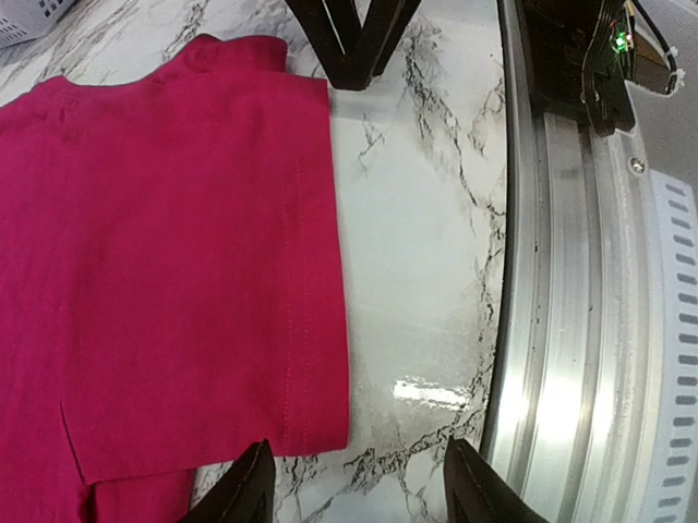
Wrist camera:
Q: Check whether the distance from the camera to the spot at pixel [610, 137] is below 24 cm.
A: Yes
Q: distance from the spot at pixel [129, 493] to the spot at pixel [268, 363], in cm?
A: Around 8.9 cm
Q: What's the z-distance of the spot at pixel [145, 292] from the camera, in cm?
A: Around 14.2 cm
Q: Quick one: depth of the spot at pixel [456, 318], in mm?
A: Around 140 mm
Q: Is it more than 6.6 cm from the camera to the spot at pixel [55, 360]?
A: Yes
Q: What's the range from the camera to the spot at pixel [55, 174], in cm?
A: Around 16.7 cm
